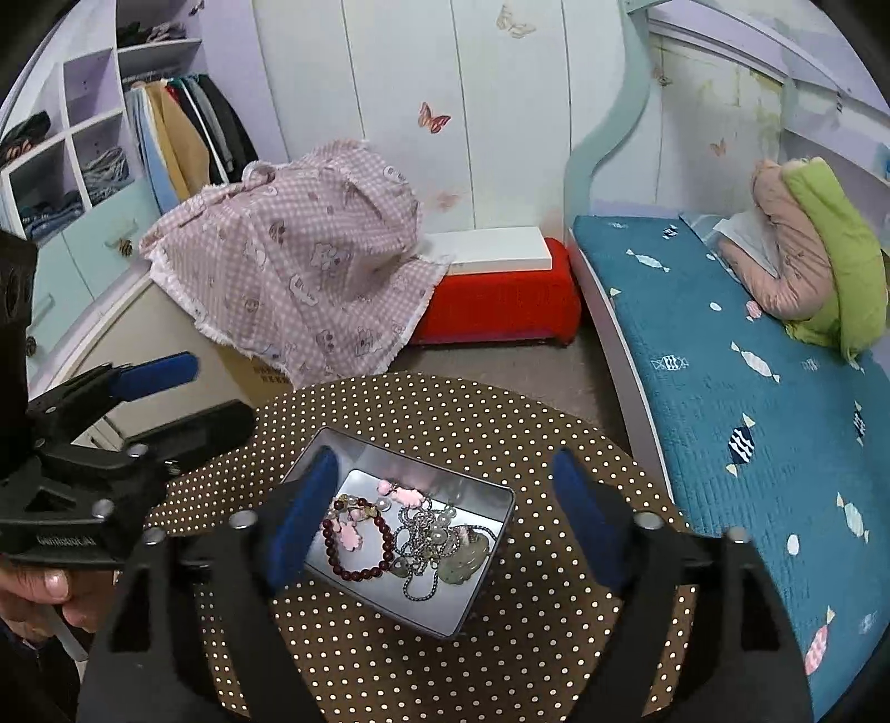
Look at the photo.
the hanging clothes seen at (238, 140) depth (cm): 92.6
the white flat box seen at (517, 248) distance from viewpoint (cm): 117.7
